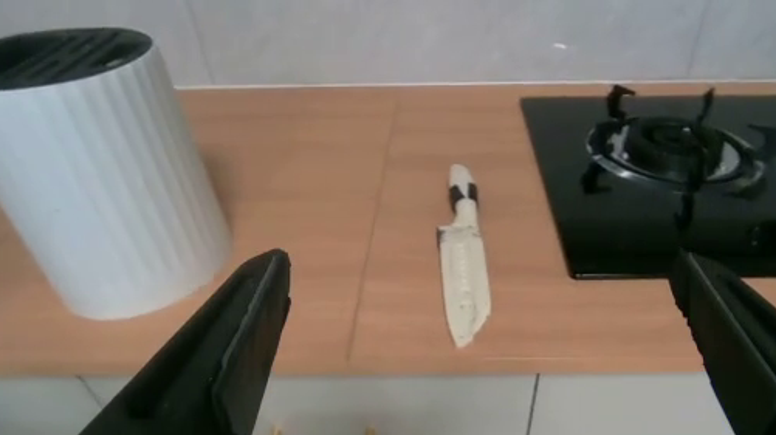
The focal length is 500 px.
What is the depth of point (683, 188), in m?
0.568
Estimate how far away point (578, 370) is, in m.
0.400
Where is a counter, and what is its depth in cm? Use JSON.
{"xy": [310, 232], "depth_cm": 52.3}
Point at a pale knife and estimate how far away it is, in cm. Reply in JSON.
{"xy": [462, 265], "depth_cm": 45.9}
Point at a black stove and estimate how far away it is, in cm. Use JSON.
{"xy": [728, 202], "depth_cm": 54.8}
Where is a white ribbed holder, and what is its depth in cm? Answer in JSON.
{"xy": [101, 171], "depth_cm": 35.0}
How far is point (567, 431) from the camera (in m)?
0.496
